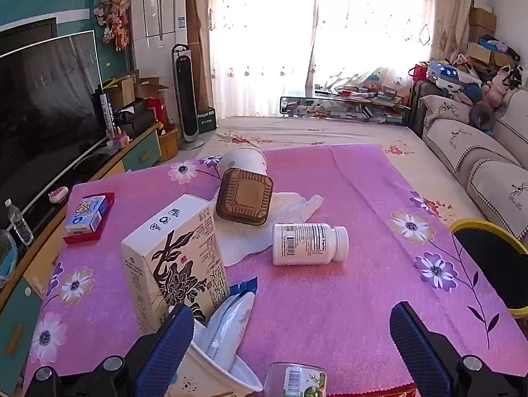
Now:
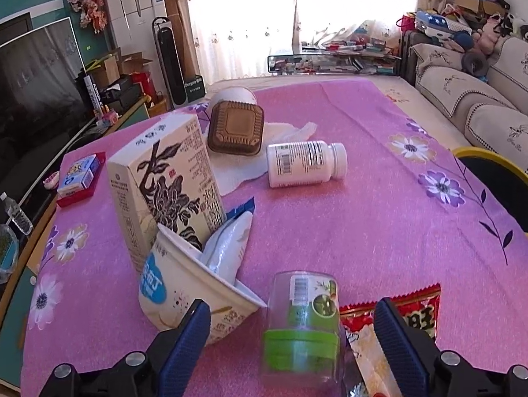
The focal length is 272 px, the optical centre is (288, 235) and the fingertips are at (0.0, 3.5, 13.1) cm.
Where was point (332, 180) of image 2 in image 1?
[332, 262]
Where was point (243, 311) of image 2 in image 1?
[241, 393]
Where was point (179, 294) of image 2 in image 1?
[188, 379]
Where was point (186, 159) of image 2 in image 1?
[197, 246]
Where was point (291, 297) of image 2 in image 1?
[285, 387]
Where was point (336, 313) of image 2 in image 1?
out of view
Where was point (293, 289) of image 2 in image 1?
[287, 380]
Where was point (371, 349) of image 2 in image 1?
out of view
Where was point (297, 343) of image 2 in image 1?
out of view
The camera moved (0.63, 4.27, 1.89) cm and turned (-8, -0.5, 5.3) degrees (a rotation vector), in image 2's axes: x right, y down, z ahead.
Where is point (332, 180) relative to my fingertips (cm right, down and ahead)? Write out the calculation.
Same point in image 1: (332, 262)
Lens distortion: small
Corrected for the turn = (332, 262) rotated by (8, 0.5, -5.3) degrees = (335, 220)
Disparity in y = 220 − 180 = 40 px
Pixels from centre = 220 − 235 = -15 px
Depth = (focal length × move down − pixels from centre × move ahead) ÷ disparity = (272 × 4.27 − (-15) × 1.89) ÷ 40 = (1161.44 − (-28.35)) ÷ 40 = 1189.79 ÷ 40 = 29.7 cm
Right of the camera ≈ 4.9 cm
Down from the camera ≈ -6.2 cm
Offset = (right, down, depth) − fingertips = (4.9, -6.2, 29.7) − (0.0, 3.5, 13.1) = (4.9, -9.7, 16.6) cm
Between the fingers? no
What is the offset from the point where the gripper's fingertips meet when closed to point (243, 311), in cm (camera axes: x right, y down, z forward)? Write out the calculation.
Same point in image 1: (241, 393)
Lens distortion: too large to triangulate
Estimated depth ≈ 15.8 cm
Right of the camera = (x − centre x) × depth ÷ focal length = (243 − 288) × 15.8 ÷ 272 = -2.6 cm
Down from the camera = (y − centre y) × depth ÷ focal length = (311 − 235) × 15.8 ÷ 272 = 4.4 cm
Offset = (right, down, depth) − fingertips = (-2.6, 4.4, 15.8) − (0.0, 3.5, 13.1) = (-2.6, 0.9, 2.7) cm
Between the fingers? no
